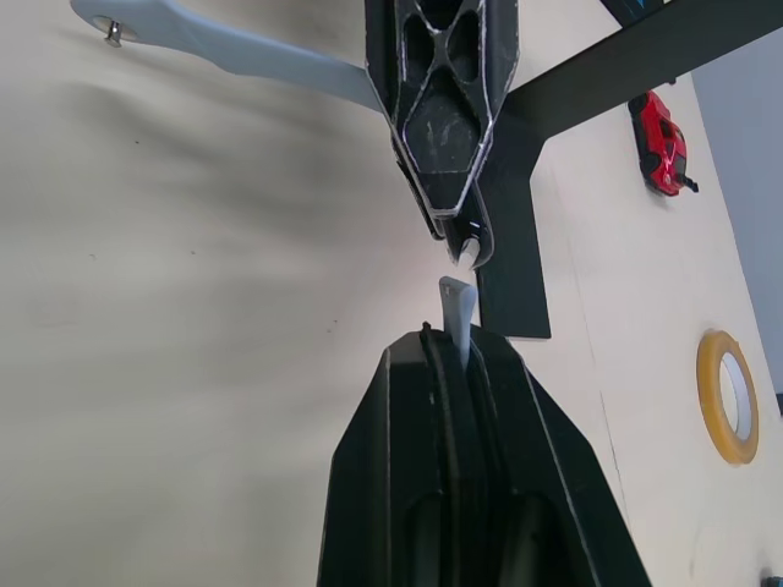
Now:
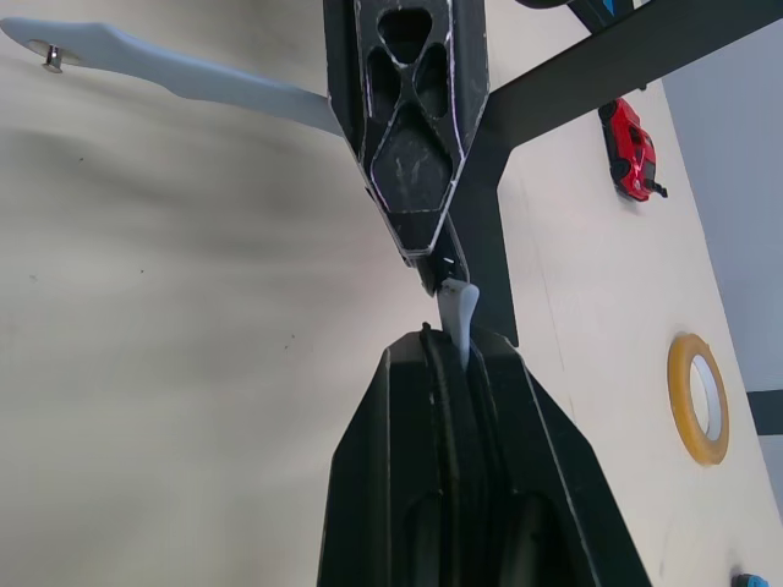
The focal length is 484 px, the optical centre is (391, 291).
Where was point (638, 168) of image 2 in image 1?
[668, 162]
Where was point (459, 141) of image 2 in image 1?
moved
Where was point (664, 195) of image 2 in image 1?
[695, 189]
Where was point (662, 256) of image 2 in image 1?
[691, 252]
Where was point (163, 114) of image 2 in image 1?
[213, 93]
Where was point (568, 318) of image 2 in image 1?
[599, 311]
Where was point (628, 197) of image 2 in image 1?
[657, 192]
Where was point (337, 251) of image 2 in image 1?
[378, 234]
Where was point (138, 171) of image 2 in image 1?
[191, 149]
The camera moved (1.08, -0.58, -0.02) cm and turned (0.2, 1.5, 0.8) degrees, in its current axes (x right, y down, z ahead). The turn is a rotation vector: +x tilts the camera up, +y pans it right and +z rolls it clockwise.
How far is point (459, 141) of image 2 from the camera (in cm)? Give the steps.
Same point in image 1: it moved, so can't triangulate
Depth ≈ 8.1 cm
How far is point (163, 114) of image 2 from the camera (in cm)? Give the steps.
Same point in image 1: (213, 93)
Lens distortion: small
With the camera's turn undone = (213, 93) rotated by (-0.2, -1.5, -0.8) degrees = (196, 96)
Disparity in x = 196 - 163 = 33 px
Pixels from centre = 196 - 391 = -195 px
Depth = (focal length * move right - pixels from centre * move ahead) / disparity = (484 * 1.08 - (-195) * (-0.02)) / 33 = (522.72 - 3.9) / 33 = 518.82 / 33 = 15.7 cm
